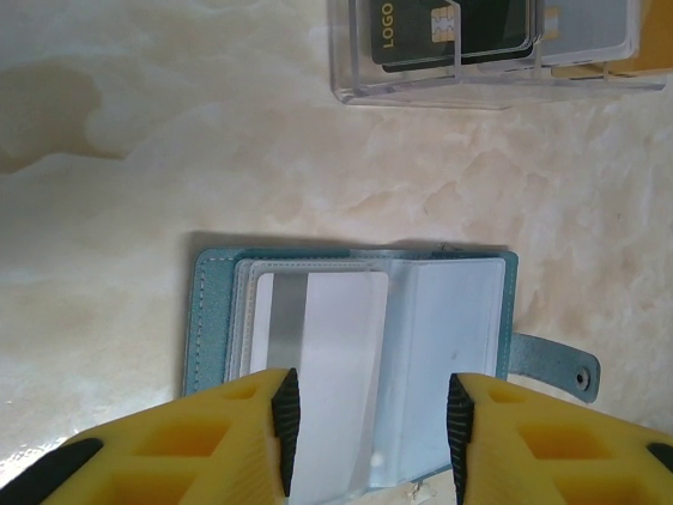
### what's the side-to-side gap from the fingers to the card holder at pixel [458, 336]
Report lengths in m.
right: 0.038 metres

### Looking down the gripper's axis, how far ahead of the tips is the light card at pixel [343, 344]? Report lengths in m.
0.066 metres

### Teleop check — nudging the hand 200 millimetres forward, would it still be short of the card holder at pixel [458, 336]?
no

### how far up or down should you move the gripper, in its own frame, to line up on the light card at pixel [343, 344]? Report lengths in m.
down: 0.044 metres

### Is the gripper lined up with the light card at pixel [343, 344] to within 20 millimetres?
no

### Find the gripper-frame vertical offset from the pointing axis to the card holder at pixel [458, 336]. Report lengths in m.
down: 0.067 metres

